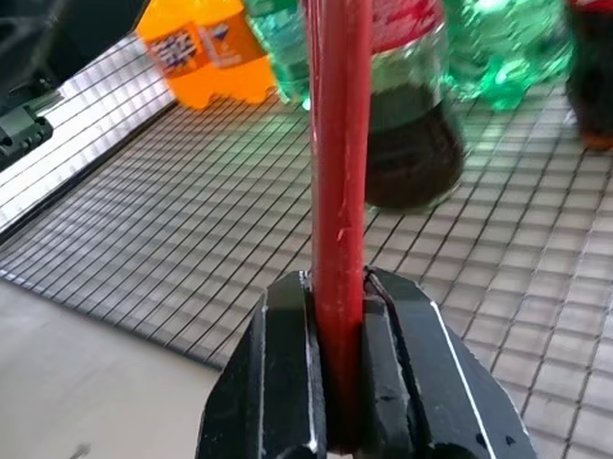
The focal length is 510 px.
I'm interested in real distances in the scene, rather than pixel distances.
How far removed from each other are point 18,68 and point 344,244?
0.094 metres

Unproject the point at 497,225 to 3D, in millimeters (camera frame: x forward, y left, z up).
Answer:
(214, -79, 1)

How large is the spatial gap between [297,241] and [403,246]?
0.052 meters

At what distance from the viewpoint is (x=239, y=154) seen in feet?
1.109

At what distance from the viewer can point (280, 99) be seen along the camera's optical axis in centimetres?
37.8

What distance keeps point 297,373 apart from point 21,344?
251mm

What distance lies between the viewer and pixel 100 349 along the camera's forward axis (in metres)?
0.234

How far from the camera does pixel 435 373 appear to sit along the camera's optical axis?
0.064 meters

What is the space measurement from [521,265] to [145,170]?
273 millimetres

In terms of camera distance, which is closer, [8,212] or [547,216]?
[547,216]

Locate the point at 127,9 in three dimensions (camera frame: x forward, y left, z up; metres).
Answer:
(0.133, 0.048, 0.059)

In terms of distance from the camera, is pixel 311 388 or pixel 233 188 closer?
pixel 311 388

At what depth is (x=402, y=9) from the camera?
186mm

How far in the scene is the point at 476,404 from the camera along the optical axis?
62 millimetres

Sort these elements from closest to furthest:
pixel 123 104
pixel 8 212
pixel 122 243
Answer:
1. pixel 122 243
2. pixel 8 212
3. pixel 123 104

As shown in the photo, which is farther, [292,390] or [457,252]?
[457,252]

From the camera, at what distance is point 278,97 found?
1.277 feet

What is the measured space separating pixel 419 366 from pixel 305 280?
0.081 feet

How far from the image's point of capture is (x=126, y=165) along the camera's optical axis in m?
0.391

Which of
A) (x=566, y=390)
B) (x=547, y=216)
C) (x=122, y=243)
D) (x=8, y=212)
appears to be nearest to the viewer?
(x=566, y=390)

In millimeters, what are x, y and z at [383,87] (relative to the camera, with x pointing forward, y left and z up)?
(205, -31, 57)

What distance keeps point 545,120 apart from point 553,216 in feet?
0.242

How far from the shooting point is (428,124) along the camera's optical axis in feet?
0.702
